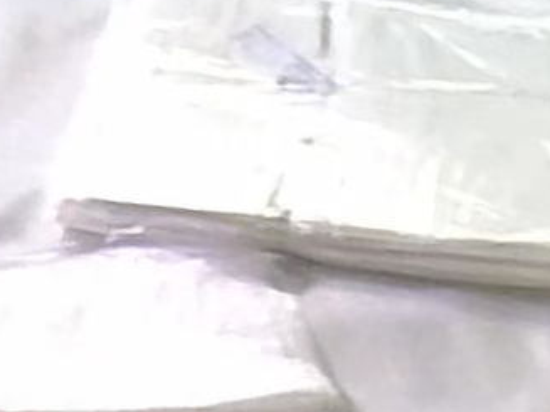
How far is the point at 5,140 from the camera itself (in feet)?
2.36

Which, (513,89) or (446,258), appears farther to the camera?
(513,89)

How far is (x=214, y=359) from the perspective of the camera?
61.9cm

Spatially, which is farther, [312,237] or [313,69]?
[313,69]

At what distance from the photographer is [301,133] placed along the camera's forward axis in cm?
68.6

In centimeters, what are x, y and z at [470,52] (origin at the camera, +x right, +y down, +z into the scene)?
(12.2, -9.6, 73.7)

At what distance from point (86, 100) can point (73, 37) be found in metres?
0.10

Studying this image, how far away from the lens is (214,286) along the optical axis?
2.114 ft

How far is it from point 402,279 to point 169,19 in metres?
0.23

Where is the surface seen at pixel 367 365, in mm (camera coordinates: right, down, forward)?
(50, 86, 620)

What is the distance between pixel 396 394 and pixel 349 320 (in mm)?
50

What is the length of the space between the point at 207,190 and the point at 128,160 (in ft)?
0.17

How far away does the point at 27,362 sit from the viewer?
606 millimetres

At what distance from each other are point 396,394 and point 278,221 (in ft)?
0.39

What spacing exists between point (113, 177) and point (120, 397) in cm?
13.7

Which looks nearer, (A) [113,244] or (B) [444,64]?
(A) [113,244]

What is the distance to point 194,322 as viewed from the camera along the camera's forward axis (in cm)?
63.3

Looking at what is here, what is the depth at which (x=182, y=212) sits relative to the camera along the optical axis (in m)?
0.66

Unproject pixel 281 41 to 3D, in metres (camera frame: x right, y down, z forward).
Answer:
(0.004, -0.104, 0.743)

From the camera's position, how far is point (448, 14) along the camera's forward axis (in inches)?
30.29

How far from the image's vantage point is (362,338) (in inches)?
24.78
